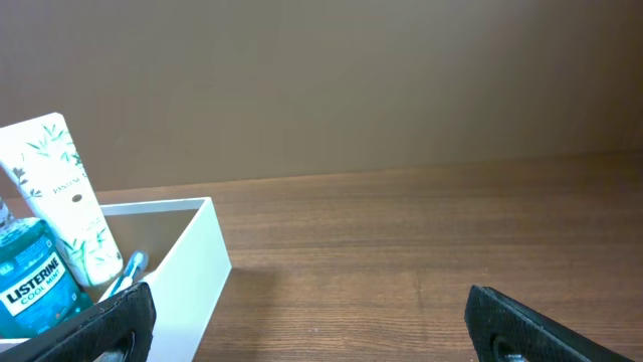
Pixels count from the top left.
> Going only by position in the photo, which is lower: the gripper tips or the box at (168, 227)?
The gripper tips.
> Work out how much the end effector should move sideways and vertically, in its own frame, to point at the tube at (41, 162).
10.6 inches left; 1.7 inches down.
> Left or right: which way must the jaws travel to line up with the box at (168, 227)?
Left.
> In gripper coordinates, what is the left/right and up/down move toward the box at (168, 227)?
7.1 inches left; 5.5 inches down.
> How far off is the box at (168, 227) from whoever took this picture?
15.2 inches.
